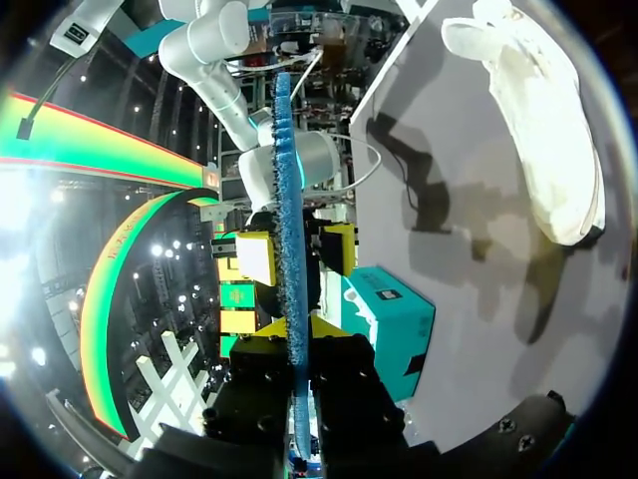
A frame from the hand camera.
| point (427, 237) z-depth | 41 centimetres |
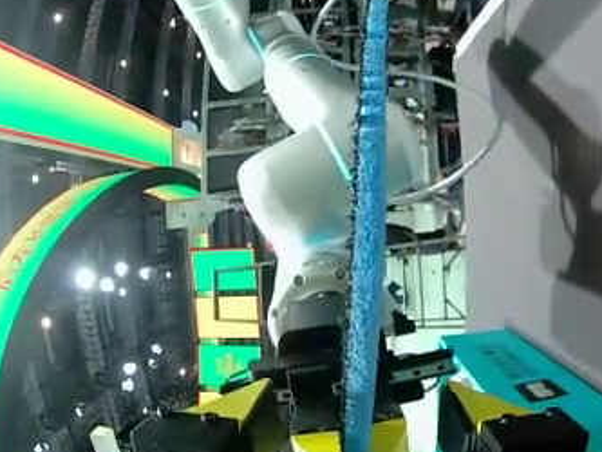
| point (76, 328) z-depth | 456 centimetres |
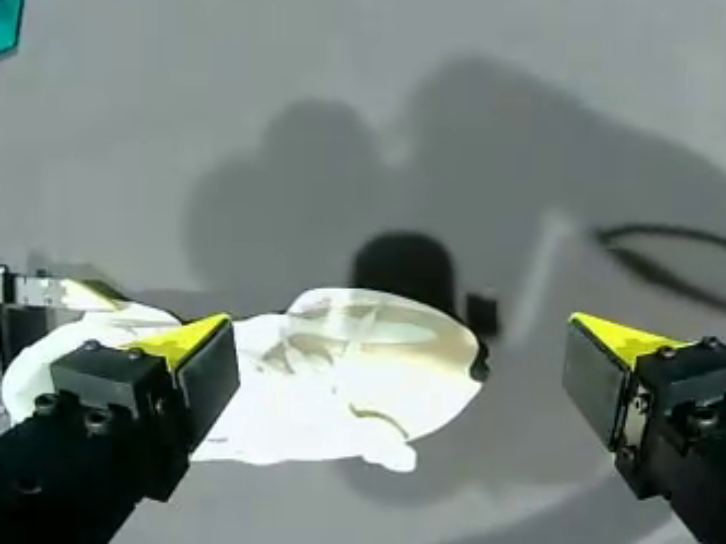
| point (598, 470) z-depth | 32 centimetres |
